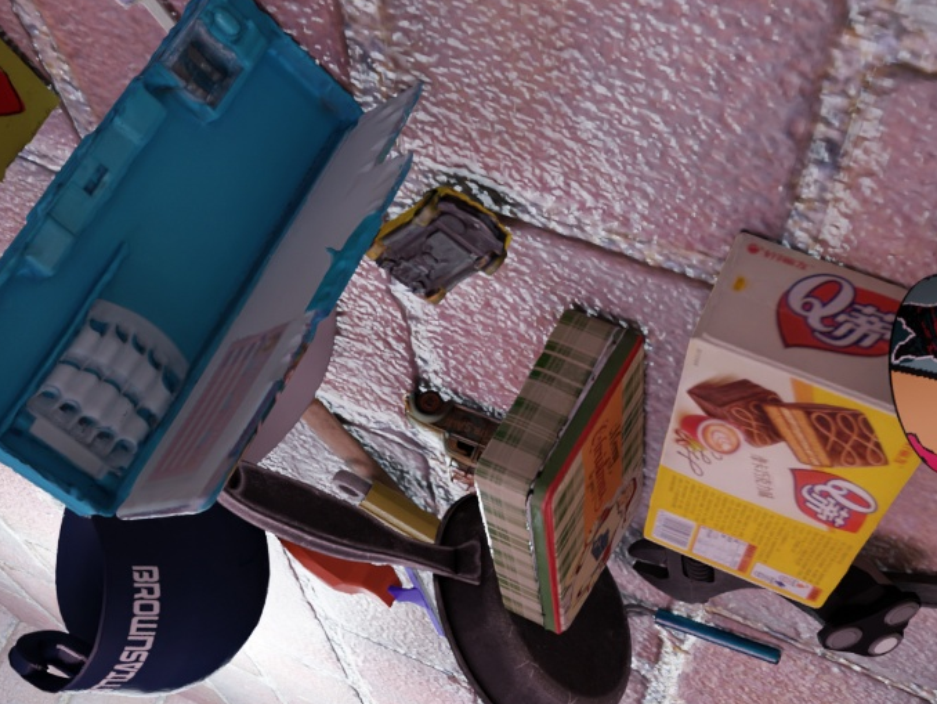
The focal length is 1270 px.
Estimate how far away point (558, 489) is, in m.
0.695
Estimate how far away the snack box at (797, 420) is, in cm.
62.6
